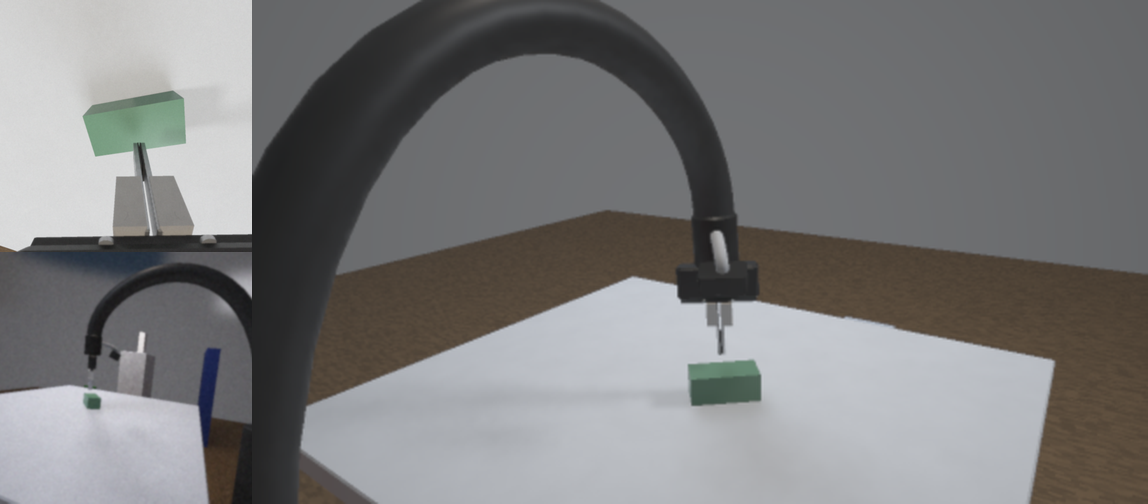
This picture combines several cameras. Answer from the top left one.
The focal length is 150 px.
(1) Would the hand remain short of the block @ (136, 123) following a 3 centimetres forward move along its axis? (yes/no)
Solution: no
